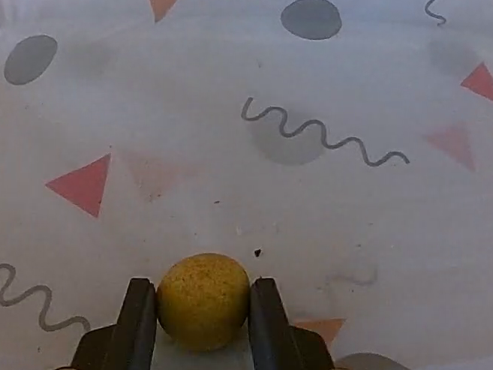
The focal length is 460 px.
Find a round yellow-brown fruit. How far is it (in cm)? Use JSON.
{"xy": [202, 302], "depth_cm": 11.3}
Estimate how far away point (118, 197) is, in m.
0.160
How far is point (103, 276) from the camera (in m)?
0.139
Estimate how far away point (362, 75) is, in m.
0.191
